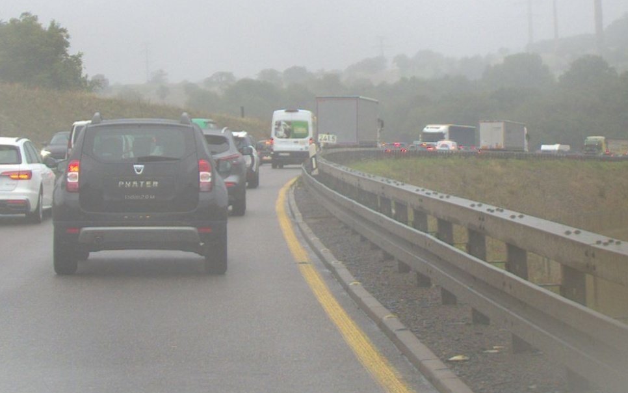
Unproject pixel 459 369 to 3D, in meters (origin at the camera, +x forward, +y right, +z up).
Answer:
(13.52, 0.88, -1.03)

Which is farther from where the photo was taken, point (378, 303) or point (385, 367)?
point (378, 303)

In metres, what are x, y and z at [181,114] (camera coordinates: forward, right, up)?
(22.00, -1.31, 0.80)

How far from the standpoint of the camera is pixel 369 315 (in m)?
17.8

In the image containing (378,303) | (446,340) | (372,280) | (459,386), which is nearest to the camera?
(459,386)

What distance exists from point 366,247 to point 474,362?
13046mm

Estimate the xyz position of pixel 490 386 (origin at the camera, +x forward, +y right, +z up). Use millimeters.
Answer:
(12640, 992, -1062)

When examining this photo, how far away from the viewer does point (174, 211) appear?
72.7 ft

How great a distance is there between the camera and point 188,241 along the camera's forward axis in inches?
871

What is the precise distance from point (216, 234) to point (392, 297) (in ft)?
10.2

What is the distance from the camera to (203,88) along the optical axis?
2202 centimetres

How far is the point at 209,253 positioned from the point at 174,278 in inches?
17.5

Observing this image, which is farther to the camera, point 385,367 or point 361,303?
point 361,303

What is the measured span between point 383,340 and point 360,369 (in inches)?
81.4

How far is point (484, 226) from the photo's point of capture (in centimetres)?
1567

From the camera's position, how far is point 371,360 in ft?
48.1

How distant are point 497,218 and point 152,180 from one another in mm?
7515

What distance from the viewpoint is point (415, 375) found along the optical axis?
1362cm

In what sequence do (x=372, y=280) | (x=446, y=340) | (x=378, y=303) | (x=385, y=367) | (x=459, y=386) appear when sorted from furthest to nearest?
(x=372, y=280)
(x=378, y=303)
(x=446, y=340)
(x=385, y=367)
(x=459, y=386)

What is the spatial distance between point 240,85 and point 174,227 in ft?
5.05

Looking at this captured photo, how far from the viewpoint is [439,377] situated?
44.4 feet

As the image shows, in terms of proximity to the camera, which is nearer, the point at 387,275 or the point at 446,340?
the point at 446,340

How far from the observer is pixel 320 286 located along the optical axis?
71.3 ft
